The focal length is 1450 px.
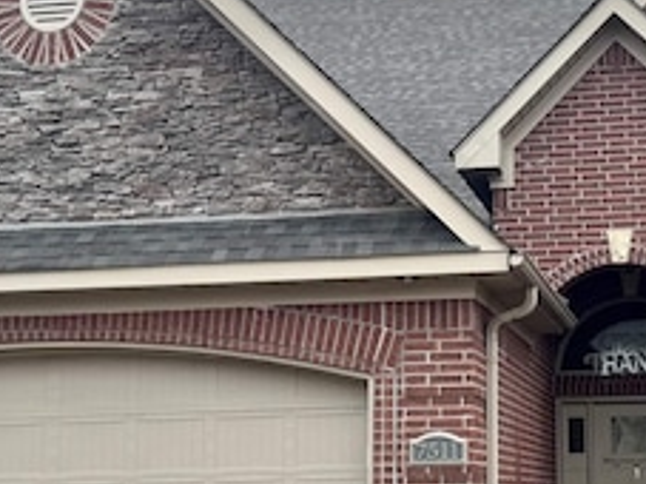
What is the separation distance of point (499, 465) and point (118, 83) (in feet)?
13.7

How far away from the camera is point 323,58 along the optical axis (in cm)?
1667

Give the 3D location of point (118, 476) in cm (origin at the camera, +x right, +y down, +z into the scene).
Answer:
(-150, 173, 1102)

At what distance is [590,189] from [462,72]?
3595 mm

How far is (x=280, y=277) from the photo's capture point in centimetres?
1022

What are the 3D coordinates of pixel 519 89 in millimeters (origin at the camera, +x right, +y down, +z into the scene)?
(1700, -1321, 12465)

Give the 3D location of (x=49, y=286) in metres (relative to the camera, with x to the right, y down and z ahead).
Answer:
(-1.94, 0.31, 10.69)

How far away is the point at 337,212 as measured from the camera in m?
10.8

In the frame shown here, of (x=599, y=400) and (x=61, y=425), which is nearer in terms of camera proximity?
(x=61, y=425)

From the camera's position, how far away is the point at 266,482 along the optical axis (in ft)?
35.2

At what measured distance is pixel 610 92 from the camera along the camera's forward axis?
41.3 feet

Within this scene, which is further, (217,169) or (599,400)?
(599,400)

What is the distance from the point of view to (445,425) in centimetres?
1010

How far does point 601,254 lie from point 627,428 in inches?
97.4

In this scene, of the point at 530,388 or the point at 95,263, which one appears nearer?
the point at 95,263

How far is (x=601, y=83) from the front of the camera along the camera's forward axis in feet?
41.4

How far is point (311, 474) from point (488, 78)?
246 inches

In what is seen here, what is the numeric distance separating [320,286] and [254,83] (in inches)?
70.3

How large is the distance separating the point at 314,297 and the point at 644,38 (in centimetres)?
392

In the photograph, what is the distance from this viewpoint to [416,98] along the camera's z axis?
50.5 ft

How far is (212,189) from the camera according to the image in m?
11.2
